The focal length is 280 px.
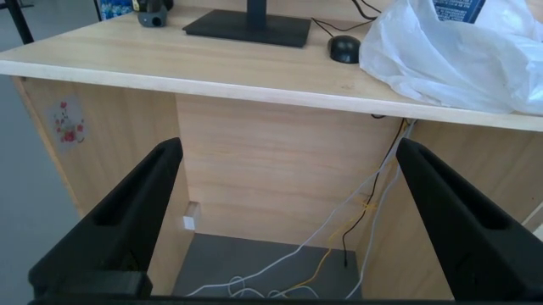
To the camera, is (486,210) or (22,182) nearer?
(486,210)

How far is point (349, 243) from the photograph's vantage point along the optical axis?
1.20 m

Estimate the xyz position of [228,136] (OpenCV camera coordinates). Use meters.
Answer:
(-0.146, -0.079, 0.948)

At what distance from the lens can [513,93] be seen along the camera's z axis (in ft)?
0.83

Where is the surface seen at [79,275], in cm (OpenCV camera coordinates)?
(-4.5, 2.7, 6.4)

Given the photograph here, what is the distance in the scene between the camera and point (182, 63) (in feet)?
1.25

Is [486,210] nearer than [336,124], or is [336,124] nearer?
[486,210]

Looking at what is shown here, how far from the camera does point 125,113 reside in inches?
24.84

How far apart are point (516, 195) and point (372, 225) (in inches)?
24.78

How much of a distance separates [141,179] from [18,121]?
7.781ft

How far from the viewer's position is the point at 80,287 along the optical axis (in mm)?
61

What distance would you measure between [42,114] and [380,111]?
0.50m

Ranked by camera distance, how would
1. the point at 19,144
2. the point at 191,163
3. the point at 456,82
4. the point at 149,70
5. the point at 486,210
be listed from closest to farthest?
1. the point at 486,210
2. the point at 456,82
3. the point at 149,70
4. the point at 191,163
5. the point at 19,144

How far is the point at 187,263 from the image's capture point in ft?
3.78

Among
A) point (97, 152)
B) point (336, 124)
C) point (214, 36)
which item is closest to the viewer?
point (214, 36)

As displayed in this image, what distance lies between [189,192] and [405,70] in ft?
3.16

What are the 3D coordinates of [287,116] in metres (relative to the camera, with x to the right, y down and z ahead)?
(0.052, -0.138, 0.881)

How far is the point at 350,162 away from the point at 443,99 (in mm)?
649

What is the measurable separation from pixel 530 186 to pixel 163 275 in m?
1.02

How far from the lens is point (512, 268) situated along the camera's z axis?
0.226ft

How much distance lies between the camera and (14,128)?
1765mm

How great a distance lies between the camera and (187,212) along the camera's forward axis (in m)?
1.12

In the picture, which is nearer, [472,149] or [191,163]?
[472,149]
